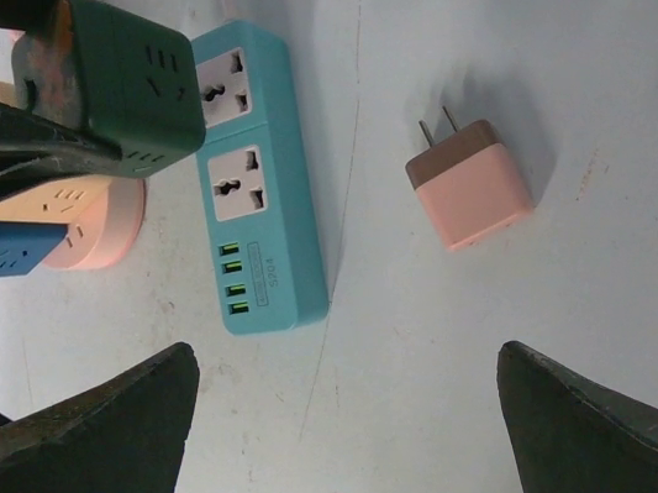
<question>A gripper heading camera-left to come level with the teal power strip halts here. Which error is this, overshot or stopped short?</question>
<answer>Stopped short</answer>
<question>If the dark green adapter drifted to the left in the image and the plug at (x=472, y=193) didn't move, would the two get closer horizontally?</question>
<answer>No</answer>
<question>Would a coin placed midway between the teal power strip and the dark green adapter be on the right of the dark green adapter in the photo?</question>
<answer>Yes</answer>
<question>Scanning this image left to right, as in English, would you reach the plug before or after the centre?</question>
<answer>After</answer>
